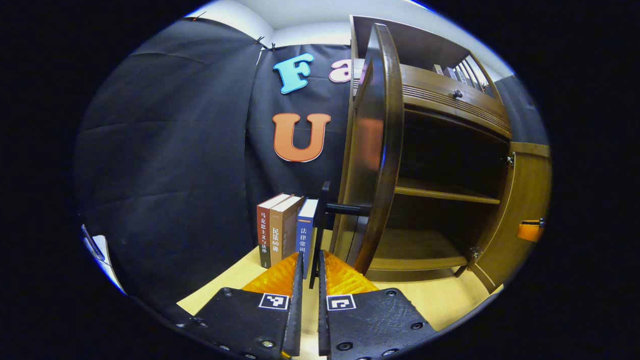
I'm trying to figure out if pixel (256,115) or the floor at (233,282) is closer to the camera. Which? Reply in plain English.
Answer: In the comparison between pixel (256,115) and the floor at (233,282), the closer to the camera is the floor at (233,282).
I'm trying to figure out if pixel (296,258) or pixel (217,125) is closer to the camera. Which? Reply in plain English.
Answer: In the comparison between pixel (296,258) and pixel (217,125), the closer to the camera is pixel (296,258).
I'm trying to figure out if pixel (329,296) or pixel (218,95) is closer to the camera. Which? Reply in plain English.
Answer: In the comparison between pixel (329,296) and pixel (218,95), the closer to the camera is pixel (329,296).
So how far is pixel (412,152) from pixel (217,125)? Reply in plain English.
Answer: Straight-line distance, pixel (412,152) to pixel (217,125): 86.6 cm.
